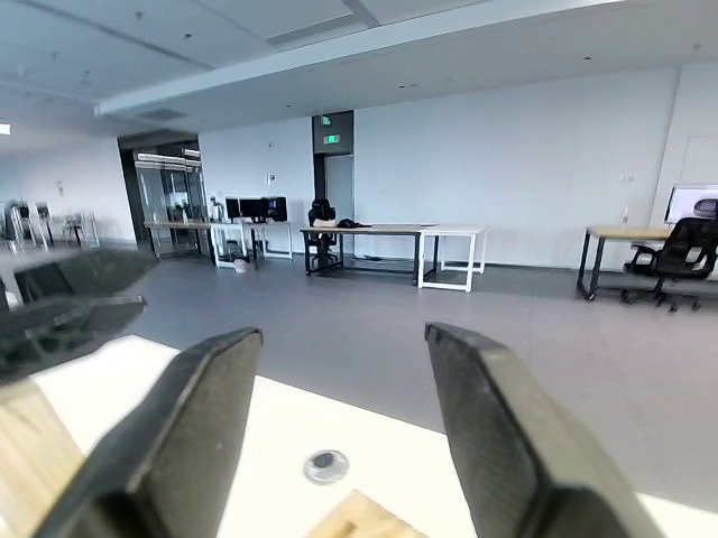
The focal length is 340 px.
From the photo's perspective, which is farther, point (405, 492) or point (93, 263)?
point (405, 492)

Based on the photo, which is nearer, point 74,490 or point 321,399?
point 74,490

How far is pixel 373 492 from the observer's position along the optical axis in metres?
0.347

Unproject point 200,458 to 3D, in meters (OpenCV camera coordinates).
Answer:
(-0.030, 0.031, 0.065)

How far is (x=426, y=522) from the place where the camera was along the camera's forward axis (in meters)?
0.312

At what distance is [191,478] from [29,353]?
154 millimetres

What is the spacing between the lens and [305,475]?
37.1 centimetres

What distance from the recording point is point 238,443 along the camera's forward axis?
0.083 meters

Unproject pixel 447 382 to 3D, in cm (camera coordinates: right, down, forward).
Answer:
(2.3, 2.2, 8.7)

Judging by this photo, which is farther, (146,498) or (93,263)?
(93,263)

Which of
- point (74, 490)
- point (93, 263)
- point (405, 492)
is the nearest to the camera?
point (74, 490)

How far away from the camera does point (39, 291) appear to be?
0.527 feet

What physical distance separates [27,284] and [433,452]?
38.6 centimetres

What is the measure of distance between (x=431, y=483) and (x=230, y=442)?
33.8 centimetres

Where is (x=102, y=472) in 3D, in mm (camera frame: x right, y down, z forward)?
(-38, 27, 51)

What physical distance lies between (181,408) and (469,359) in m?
0.058

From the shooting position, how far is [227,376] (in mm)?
78

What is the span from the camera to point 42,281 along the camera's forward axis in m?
0.167

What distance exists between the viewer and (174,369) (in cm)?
6.9

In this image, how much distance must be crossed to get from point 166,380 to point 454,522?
0.335 m

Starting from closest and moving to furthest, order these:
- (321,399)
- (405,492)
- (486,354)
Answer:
(486,354)
(405,492)
(321,399)

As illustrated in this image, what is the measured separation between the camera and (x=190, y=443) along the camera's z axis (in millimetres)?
62

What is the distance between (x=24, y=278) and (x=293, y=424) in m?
0.346
